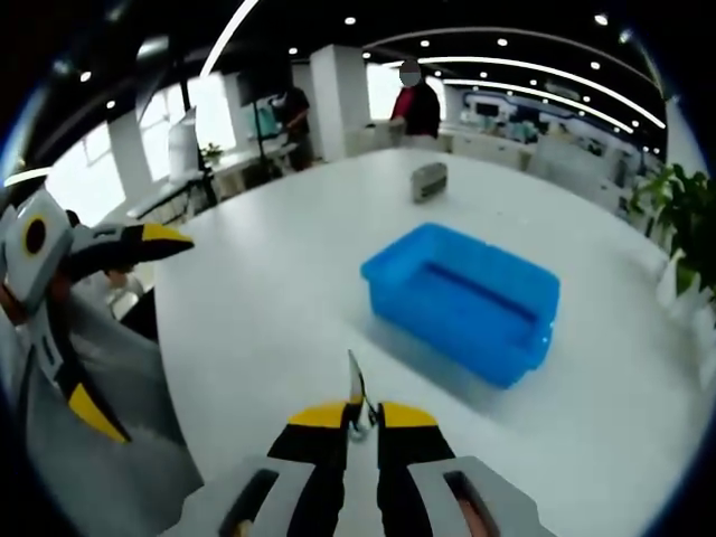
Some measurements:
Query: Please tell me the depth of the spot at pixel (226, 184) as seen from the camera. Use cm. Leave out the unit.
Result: 228.1
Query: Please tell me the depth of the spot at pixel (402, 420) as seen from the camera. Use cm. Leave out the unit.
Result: 8.2
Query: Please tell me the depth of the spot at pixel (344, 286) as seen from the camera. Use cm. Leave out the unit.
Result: 27.5
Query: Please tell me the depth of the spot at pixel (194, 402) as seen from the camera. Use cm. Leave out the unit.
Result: 16.5
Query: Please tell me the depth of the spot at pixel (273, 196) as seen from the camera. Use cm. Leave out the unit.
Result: 58.2
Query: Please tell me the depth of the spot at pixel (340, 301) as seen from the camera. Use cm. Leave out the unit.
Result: 25.8
